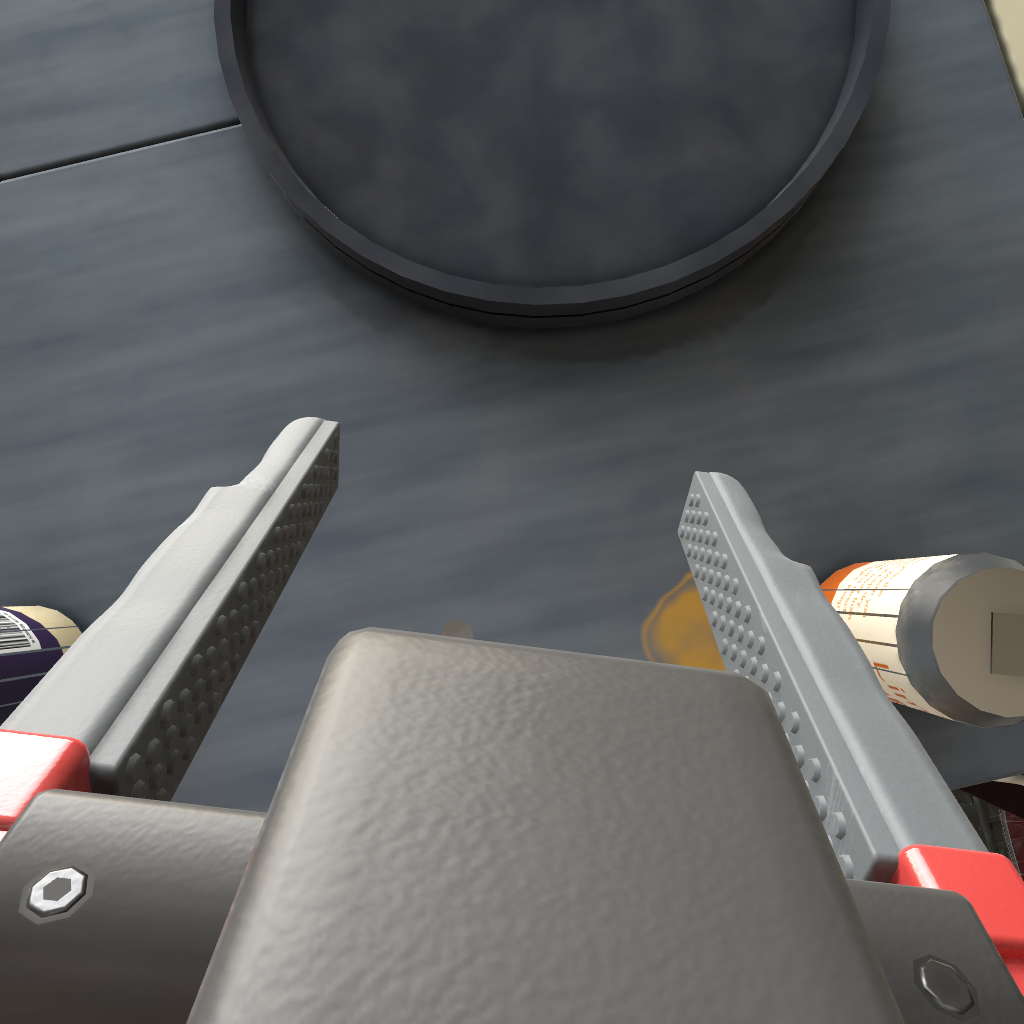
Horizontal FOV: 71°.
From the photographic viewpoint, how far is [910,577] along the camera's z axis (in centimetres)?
28.6

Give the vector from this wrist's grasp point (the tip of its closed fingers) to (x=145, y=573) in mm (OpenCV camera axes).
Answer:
(-53, 17, -65)

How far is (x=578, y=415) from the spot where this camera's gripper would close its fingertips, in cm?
23.3

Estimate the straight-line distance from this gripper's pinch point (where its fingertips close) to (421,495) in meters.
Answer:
0.23

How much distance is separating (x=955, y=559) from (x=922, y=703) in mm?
57

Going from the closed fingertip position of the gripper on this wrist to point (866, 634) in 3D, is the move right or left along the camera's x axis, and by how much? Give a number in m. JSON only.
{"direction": "right", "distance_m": 0.148}

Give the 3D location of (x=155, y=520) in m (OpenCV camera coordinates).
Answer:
(-0.196, 0.005, 0.397)

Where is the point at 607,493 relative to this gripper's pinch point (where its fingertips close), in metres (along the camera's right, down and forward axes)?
(0.051, -0.002, 0.221)

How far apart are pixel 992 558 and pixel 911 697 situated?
2.44 inches

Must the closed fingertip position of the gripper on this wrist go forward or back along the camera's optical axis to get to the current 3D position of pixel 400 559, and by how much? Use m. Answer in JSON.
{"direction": "forward", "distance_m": 0.221}

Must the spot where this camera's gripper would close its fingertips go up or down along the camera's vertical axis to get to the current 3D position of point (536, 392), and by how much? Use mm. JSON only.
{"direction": "up", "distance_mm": 58}

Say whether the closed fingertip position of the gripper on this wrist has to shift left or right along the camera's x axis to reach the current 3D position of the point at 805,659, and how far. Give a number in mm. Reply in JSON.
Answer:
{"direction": "right", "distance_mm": 43}

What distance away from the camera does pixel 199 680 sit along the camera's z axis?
0.10 metres

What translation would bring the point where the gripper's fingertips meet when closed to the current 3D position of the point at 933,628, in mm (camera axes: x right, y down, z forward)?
(153, 50, 95)

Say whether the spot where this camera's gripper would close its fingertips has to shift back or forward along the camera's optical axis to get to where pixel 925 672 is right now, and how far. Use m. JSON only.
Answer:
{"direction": "forward", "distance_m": 0.100}

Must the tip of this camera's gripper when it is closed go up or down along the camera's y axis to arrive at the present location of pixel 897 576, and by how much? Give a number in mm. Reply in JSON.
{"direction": "down", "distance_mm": 34}

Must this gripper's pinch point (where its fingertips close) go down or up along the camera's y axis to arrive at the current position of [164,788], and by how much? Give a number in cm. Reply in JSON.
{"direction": "down", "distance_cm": 4.2}

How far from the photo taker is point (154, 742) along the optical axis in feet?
0.27

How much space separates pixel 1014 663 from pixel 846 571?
0.10 meters

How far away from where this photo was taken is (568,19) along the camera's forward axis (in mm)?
397
